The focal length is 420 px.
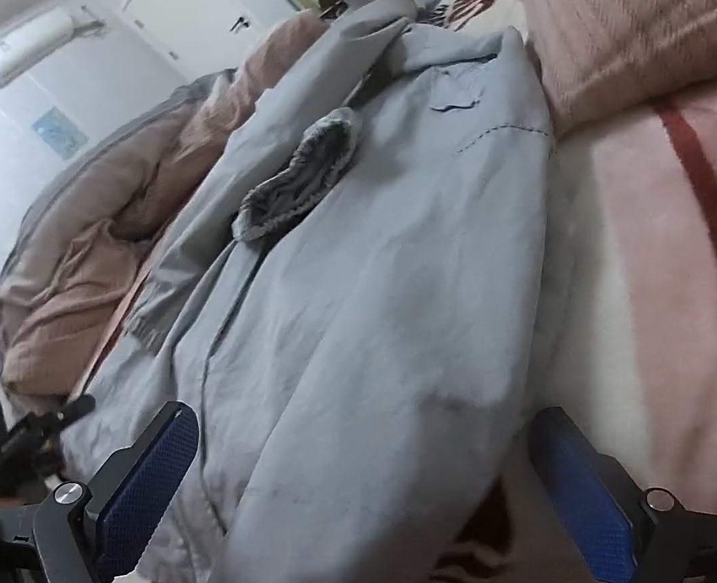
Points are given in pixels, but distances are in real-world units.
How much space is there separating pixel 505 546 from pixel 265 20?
359.0 centimetres

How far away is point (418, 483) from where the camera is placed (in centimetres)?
8.7

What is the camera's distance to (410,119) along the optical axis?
0.844ft

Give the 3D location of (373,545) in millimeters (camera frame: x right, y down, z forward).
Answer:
(3, 58, 83)

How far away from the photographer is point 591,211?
0.401ft

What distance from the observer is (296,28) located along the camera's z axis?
95.2 cm

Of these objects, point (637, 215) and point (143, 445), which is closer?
point (143, 445)

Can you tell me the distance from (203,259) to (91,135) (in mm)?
3063

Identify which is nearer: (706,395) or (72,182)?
(706,395)

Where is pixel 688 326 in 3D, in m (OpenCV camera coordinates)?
(0.080, 0.008, 0.077)

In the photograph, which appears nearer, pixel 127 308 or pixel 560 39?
pixel 560 39

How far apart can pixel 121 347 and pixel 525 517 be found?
432mm

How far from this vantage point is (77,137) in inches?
94.78

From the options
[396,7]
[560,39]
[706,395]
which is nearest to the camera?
[706,395]

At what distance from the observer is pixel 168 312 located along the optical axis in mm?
363

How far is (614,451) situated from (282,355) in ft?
0.42

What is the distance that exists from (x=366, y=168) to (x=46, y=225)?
0.74 metres

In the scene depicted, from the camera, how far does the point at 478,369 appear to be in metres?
0.10

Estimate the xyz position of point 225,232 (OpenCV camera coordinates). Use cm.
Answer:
(-11.7, -5.2, 35.0)

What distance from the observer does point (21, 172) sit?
2018 millimetres

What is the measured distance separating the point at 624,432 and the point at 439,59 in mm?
312

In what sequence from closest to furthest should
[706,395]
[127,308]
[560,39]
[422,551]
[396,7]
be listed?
[706,395]
[422,551]
[560,39]
[396,7]
[127,308]

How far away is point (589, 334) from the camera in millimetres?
102
